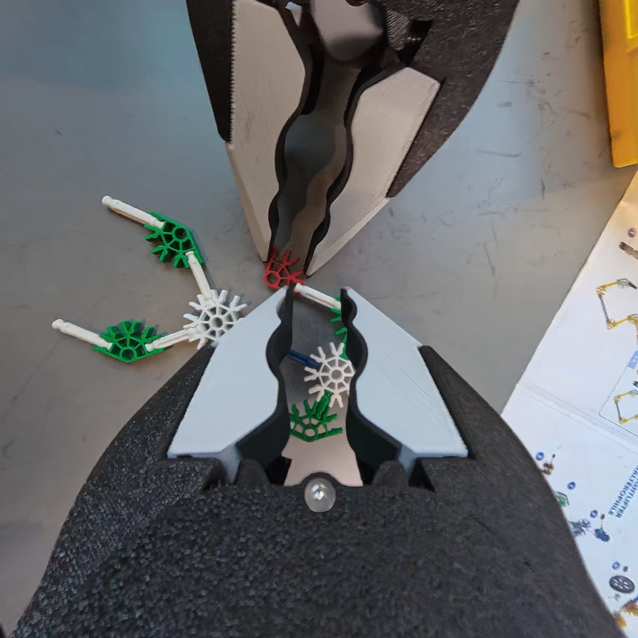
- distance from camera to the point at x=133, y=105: 150 mm
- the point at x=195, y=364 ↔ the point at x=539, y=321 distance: 219 mm
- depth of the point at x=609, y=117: 177 mm
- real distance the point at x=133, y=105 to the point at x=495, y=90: 213 mm
